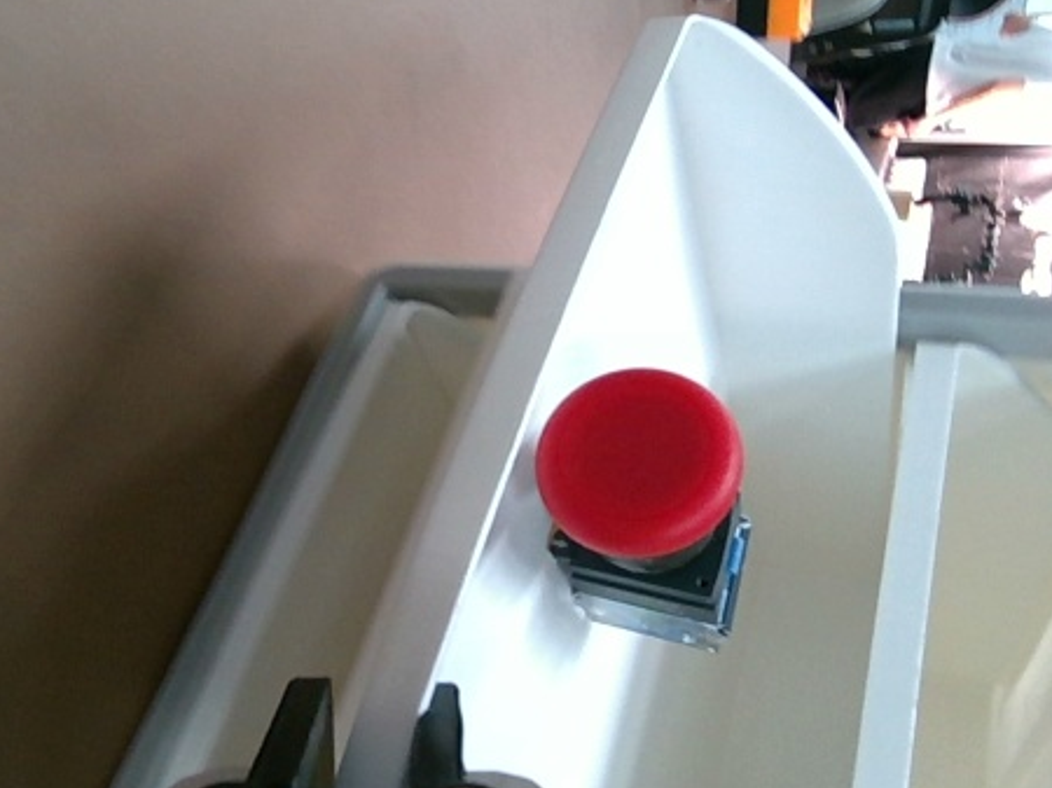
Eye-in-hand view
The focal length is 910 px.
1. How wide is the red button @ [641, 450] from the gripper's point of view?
37 mm.
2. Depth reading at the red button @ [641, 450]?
167 mm.
